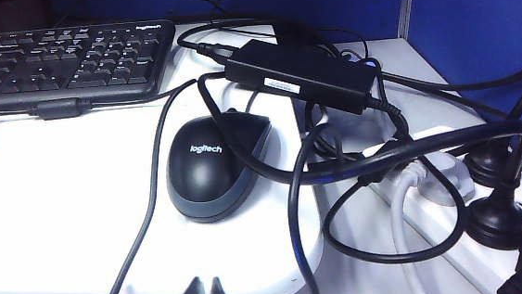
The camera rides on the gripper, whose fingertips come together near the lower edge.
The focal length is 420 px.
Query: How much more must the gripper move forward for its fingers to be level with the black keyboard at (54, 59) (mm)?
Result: approx. 333 mm
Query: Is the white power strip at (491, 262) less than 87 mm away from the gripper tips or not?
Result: no
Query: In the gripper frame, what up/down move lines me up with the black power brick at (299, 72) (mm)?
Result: down by 75 mm
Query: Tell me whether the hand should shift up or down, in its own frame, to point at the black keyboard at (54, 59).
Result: down
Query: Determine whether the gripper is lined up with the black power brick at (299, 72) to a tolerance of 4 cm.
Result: no
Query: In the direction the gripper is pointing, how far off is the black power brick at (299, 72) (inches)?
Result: approx. 11 in
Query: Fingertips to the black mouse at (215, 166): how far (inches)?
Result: approx. 6 in
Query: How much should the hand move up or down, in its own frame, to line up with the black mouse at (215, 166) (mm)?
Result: down by 70 mm
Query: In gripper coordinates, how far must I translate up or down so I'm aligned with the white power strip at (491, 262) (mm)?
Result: down by 117 mm
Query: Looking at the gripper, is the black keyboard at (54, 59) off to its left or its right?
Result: left
